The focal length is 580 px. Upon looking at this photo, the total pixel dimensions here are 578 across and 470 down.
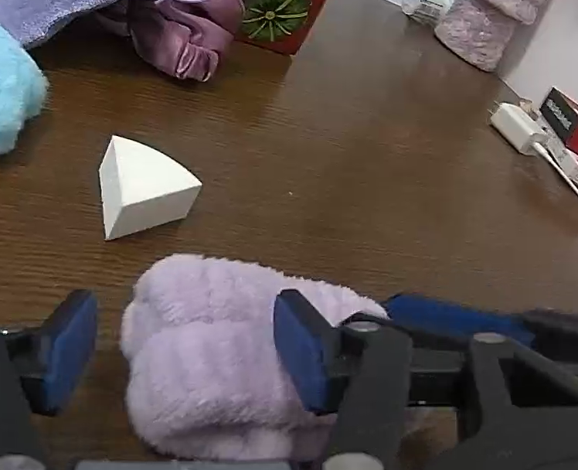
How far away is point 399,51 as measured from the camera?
63.9 cm

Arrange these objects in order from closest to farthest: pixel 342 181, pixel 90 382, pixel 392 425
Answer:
pixel 392 425 → pixel 90 382 → pixel 342 181

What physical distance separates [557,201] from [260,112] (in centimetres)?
33.5

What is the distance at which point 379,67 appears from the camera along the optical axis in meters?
0.55

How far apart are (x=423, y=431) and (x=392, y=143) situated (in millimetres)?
247

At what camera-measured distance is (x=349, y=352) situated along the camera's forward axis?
11.1 centimetres

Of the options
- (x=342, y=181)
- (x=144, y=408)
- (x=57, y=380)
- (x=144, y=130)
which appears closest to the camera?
(x=57, y=380)

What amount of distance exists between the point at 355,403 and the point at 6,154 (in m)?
0.20

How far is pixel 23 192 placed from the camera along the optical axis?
21.2cm

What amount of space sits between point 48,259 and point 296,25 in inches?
12.18

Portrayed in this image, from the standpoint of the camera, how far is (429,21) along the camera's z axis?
84.6 cm

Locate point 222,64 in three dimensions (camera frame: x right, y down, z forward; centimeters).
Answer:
(-4.5, -11.7, 38.4)

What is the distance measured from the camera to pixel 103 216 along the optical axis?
0.741ft

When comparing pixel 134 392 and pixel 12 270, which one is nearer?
pixel 134 392

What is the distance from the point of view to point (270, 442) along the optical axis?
0.476 feet

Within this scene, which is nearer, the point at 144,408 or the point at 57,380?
the point at 57,380

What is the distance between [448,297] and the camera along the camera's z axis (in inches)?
12.13

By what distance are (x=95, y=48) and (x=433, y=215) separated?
237 mm

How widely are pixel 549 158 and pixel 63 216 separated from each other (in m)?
0.52

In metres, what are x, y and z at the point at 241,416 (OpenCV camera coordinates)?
(-0.011, 0.045, 0.138)

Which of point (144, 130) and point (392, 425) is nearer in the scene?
point (392, 425)

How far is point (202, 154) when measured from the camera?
0.960 feet

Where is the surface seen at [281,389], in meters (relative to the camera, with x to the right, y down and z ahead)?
(-0.001, 0.038, 0.141)
